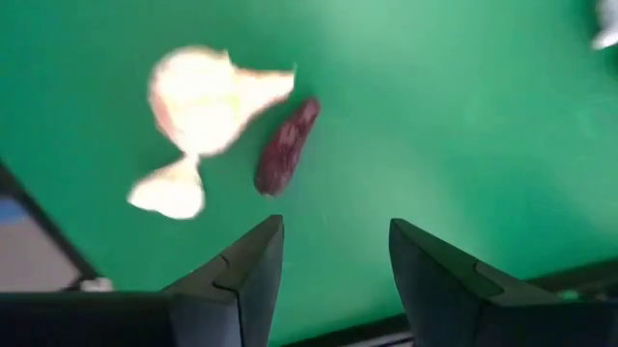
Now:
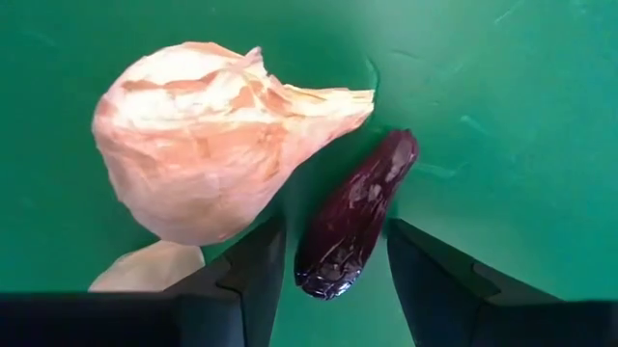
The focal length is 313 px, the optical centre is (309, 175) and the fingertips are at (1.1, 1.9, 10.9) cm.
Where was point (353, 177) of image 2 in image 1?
[283, 125]
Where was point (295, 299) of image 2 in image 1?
[257, 198]
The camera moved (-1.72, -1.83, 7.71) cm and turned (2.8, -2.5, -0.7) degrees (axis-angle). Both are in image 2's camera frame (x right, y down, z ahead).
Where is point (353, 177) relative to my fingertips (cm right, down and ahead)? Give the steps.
In image 1: (283, 125)
Lens distortion: small
Without the rotation = (283, 125) rotated by (-2.8, 2.5, 0.7) degrees = (297, 140)
Disparity in x = 297 - 353 = -56 px
Pixels from centre = 297 - 309 = -12 px
Depth = (focal length · move right - pixels from centre · move ahead) / disparity = (313 · (-1.72) - (-12) · 7.71) / (-56) = (-538.36 - (-92.52)) / (-56) = -445.84 / (-56) = 8.0 cm
Right of the camera = (x - centre x) · depth / focal length = (353 - 309) · 8.0 / 313 = 1.1 cm
Down from the camera = (y - centre y) · depth / focal length = (177 - 175) · 8.0 / 313 = 0.1 cm
From the fingertips = (right, down, depth) - fingertips = (1.1, 0.1, 8.0) - (1.1, 1.9, 10.9) = (0.0, -1.8, -2.9) cm
Between the fingers? no
